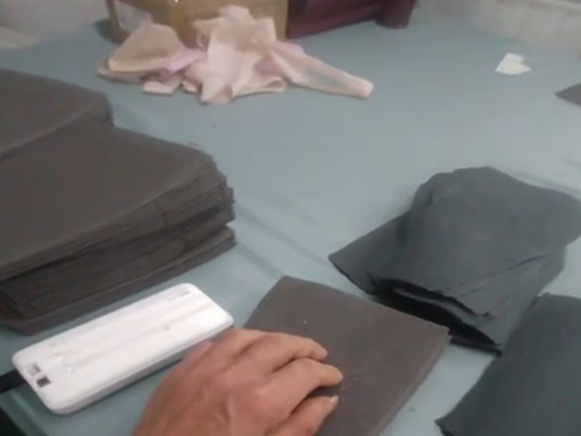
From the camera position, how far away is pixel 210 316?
33.6cm

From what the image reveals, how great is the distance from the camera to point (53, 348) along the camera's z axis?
0.961 feet

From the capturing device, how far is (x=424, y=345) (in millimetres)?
312

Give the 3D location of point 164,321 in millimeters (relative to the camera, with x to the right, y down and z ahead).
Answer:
(-93, 100, 324)

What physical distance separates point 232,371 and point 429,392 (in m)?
0.180

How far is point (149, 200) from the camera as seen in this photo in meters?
0.330

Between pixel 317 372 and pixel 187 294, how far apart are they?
15.2 cm

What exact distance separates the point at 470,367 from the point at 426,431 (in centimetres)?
8.6

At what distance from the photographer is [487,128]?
0.739 meters

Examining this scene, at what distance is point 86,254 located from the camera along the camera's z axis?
306mm

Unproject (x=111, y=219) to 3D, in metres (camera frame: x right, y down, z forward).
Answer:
(-0.119, 0.003, 0.309)

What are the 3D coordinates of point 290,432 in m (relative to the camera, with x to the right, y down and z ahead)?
(0.000, 0.151, 0.220)

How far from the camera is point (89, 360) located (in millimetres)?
285

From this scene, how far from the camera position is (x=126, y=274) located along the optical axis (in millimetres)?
360

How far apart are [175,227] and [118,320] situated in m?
0.107

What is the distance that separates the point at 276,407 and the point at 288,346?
0.055 meters

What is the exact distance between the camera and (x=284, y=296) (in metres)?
0.334
